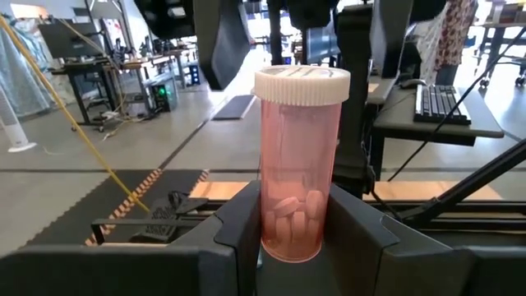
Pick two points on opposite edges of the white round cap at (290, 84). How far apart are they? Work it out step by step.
Actual span: about 2.6 cm
Edges: (255, 82), (349, 88)
Span in the image = sqrt((349 - 255)^2 + (88 - 82)^2) = 94 px
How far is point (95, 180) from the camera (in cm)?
255.8
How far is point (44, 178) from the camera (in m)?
2.689
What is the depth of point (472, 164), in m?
2.370
